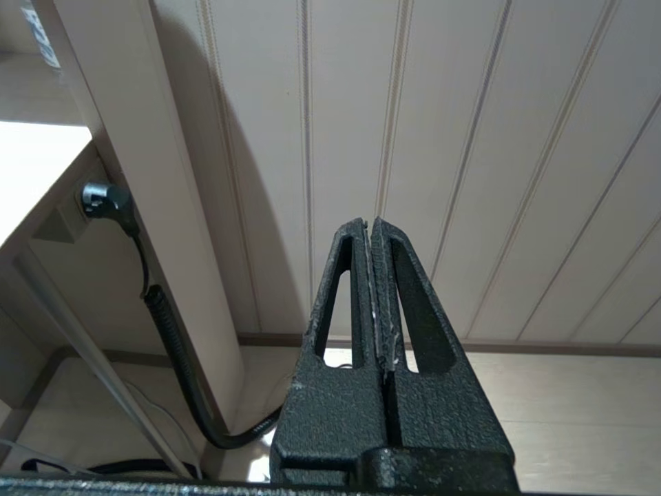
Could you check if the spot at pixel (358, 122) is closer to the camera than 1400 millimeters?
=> yes
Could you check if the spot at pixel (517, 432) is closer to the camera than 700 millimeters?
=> no
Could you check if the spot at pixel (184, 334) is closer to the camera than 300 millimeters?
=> no
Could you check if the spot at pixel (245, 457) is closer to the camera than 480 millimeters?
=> no
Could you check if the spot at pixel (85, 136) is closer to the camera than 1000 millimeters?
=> yes
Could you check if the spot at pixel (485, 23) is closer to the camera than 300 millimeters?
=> no
